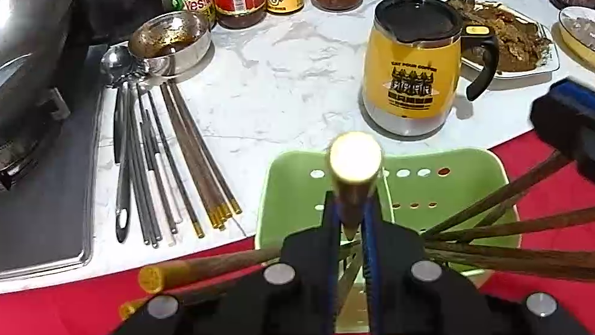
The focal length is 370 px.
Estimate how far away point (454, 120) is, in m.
0.44
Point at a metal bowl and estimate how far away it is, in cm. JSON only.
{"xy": [171, 42], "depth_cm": 49.7}
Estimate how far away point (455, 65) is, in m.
0.35
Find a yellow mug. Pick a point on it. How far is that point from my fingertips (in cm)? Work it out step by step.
Where the fingertips would meet: pixel (345, 209), depth ≈ 13.1 cm
Yellow mug: pixel (419, 37), depth ≈ 32.8 cm
Ahead = object depth − fingertip depth = 32.8 − 13.1 = 19.7 cm
Right of the fingertips ≈ 6.6 cm
Down from the fingertips ≈ -10.3 cm
Straight-line distance = √(ahead² + right² + down²) = √(19.7² + 6.6² + (-10.3)²) = 23.2 cm
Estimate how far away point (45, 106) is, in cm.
37.6
